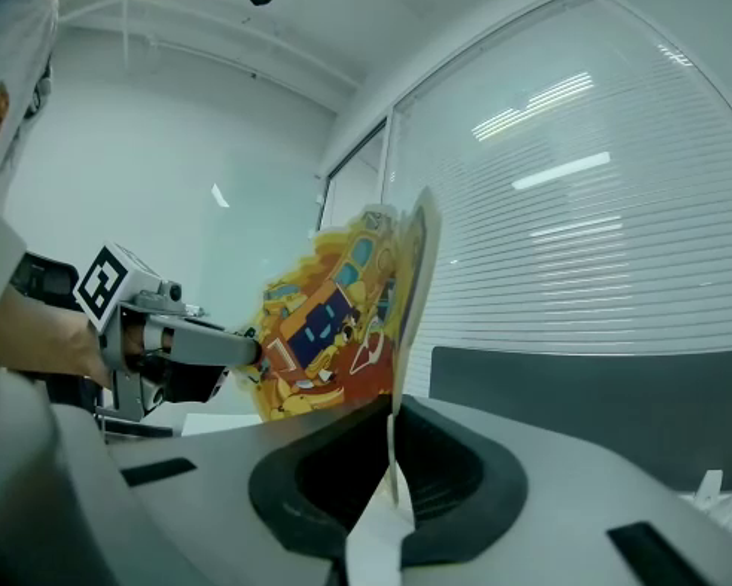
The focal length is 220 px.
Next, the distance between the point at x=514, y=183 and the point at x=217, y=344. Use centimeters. The distance from the point at x=514, y=183 to the point at x=217, y=344 is 70.4 cm.
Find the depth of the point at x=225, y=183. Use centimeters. From the lens, the point at x=225, y=183 is about 154.0 cm away.
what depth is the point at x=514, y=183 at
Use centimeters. From the lens, the point at x=514, y=183 is about 49.4 cm away.
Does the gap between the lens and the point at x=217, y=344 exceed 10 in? no
